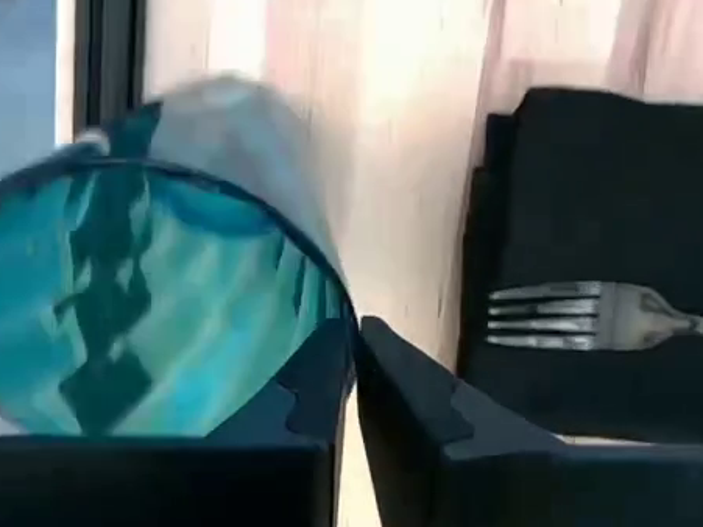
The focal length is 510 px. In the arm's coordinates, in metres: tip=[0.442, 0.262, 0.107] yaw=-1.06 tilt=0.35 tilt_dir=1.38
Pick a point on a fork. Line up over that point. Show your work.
Fork: at (589, 314)
Spot straight below the gripper: (398, 272)
Error right in the image ≈ 0.071 m
Error up in the image ≈ -0.012 m
Image right, in the arm's axes = (cos(yaw), sin(yaw)) = (cos(-1.06), sin(-1.06)) = (0.489, -0.872)
Image up, in the arm's axes = (-sin(yaw), cos(yaw)) = (0.872, 0.489)
Move = error right · image right + error up · image up = 0.071 · (0.489, -0.872) + (-0.012) · (0.872, 0.489) = (0.024, -0.068) m
Goal = tip + move = (0.442, 0.262) + (0.024, -0.068) = (0.466, 0.194) m
Distance to move = √(0.024² + (-0.068)²) = 0.072 m
Lined up before moving (within 0.02 m)? 0.072 ≥ 0.02, so no
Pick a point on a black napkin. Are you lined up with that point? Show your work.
Black napkin: at (638, 194)
Spot straight below the gripper: (398, 272)
Error right in the image ≈ 0.083 m
Error up in the image ≈ 0.032 m
Image right, in the arm's axes = (cos(yaw), sin(yaw)) = (cos(-1.06), sin(-1.06)) = (0.489, -0.872)
Image up, in the arm's axes = (-sin(yaw), cos(yaw)) = (0.872, 0.489)
Move = error right · image right + error up · image up = 0.083 · (0.489, -0.872) + 0.032 · (0.872, 0.489) = (0.068, -0.057) m
Goal = tip + move = (0.442, 0.262) + (0.068, -0.057) = (0.510, 0.205) m
Distance to move = √(0.068² + (-0.057)²) = 0.089 m
Lined up (within 0.02 m)? 0.089 ≥ 0.02, so no
